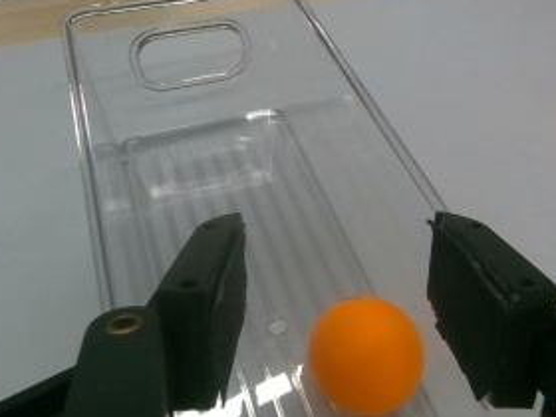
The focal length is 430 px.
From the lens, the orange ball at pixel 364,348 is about 14.2 centimeters away.
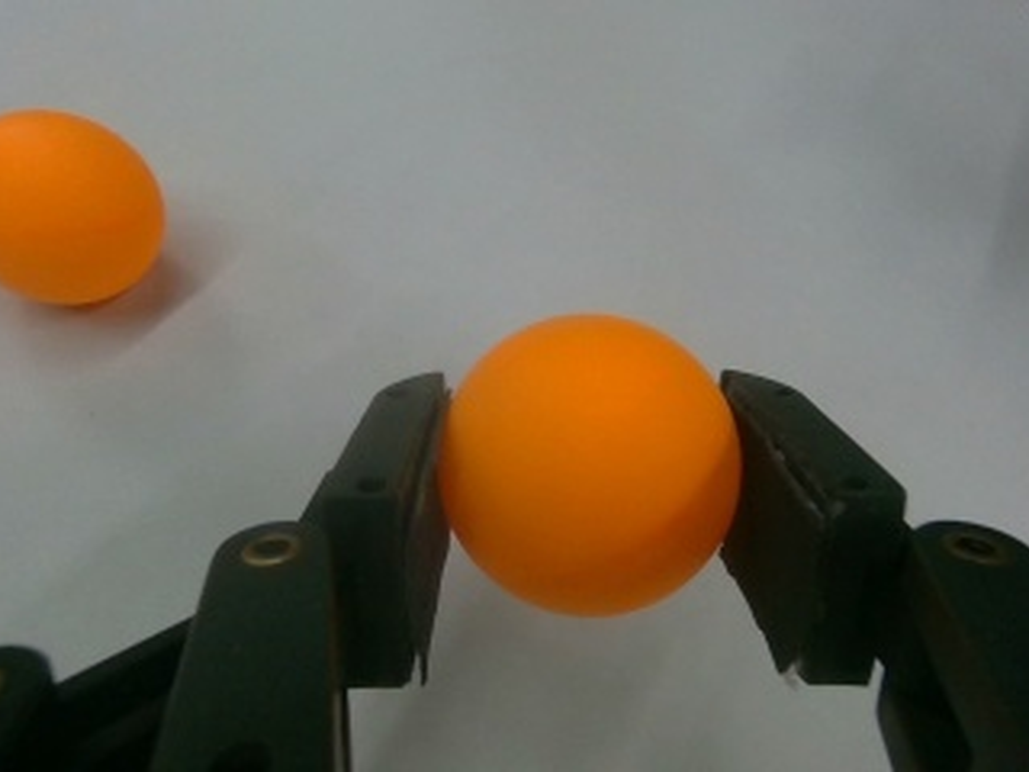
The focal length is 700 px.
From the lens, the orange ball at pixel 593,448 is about 6.8 centimeters away.
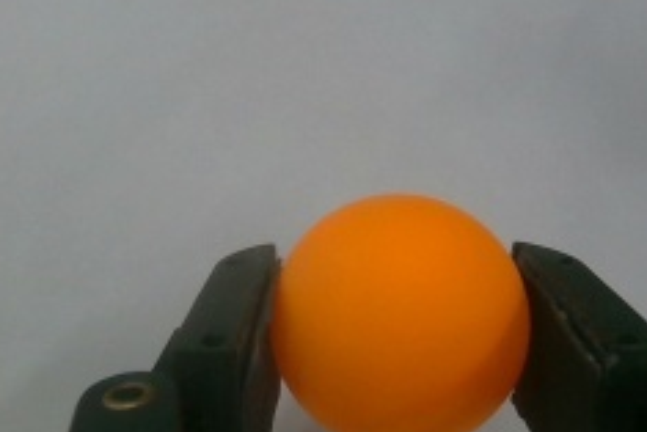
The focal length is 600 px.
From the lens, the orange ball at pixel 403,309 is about 6.9 centimeters away.
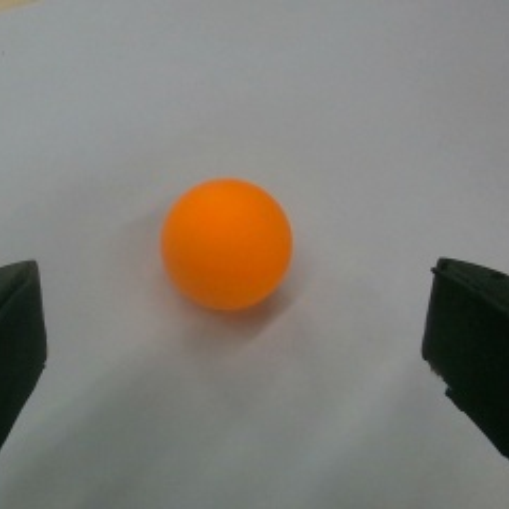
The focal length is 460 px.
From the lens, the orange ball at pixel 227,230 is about 12.7 centimeters away.
